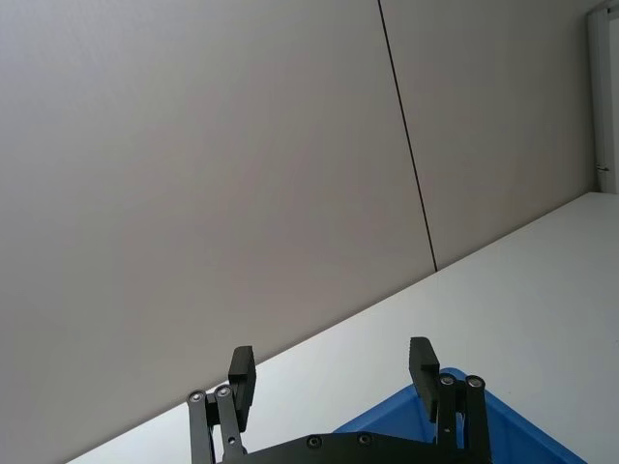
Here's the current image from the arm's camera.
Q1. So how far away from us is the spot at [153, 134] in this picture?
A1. It's 18.8 inches away.

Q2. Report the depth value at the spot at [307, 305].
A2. Maybe 23.8 inches.

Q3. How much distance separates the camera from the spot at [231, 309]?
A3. Somewhere near 21.9 inches.

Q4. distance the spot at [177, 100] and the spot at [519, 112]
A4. roughly 23.8 inches

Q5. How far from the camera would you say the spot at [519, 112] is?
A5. It's about 27.7 inches away.

